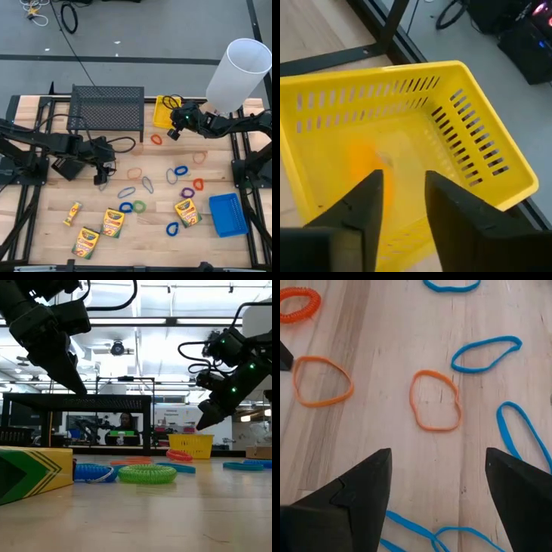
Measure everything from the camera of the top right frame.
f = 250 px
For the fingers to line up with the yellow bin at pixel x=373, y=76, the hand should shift 1.9 cm to the left.
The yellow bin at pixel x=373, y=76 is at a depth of 16.3 cm.
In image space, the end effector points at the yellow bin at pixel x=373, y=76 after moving up.
